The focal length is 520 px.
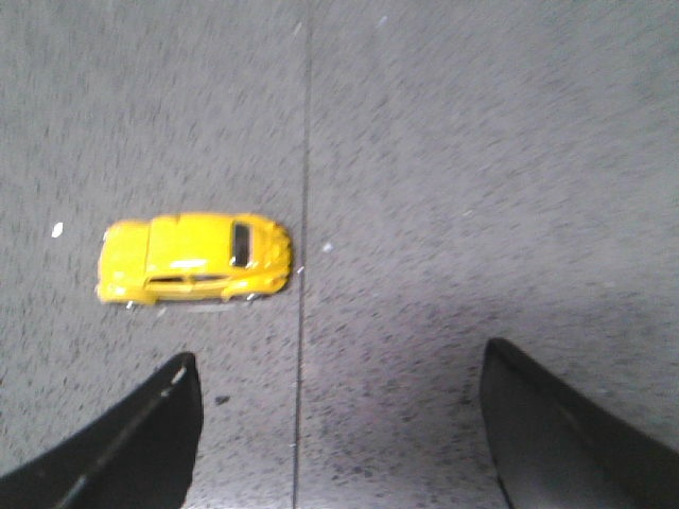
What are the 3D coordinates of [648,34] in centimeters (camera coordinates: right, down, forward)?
(20.1, -13.3, 33.8)

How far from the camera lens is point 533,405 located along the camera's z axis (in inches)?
3.47

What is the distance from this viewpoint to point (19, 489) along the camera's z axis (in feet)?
0.218

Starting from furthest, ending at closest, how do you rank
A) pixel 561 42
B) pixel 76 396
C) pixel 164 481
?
1. pixel 561 42
2. pixel 76 396
3. pixel 164 481

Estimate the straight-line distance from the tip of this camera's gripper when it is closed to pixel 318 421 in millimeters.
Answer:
162

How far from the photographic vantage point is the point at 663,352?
26.3cm

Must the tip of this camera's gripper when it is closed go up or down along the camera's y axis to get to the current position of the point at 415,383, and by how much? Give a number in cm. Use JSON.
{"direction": "down", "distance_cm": 4.0}

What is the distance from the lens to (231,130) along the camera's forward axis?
34.0cm

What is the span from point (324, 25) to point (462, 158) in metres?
0.142

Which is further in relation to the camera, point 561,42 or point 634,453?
point 561,42

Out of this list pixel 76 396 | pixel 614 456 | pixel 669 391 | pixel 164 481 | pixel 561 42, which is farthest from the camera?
pixel 561 42

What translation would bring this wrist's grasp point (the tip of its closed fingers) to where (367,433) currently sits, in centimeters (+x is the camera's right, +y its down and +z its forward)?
(1.3, 6.4, 14.6)

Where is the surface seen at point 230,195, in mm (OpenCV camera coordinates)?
(-65, -29, 322)

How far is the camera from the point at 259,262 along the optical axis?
27.6cm

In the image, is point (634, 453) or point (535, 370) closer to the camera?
point (634, 453)

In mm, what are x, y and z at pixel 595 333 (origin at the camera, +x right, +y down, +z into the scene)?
(133, 47, 269)

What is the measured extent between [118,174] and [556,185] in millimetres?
268

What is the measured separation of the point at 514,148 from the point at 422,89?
2.77 inches

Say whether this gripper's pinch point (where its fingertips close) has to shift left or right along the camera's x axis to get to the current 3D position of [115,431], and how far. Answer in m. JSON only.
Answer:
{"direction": "left", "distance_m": 0.037}

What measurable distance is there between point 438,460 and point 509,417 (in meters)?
0.172

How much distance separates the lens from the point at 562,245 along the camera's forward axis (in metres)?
0.289

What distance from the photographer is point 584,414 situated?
8.2 cm

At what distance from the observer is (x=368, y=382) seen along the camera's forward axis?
10.68 inches

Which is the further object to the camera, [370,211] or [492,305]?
[370,211]

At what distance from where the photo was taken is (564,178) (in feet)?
0.998

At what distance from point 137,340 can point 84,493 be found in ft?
0.794

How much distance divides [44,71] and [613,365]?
408 millimetres
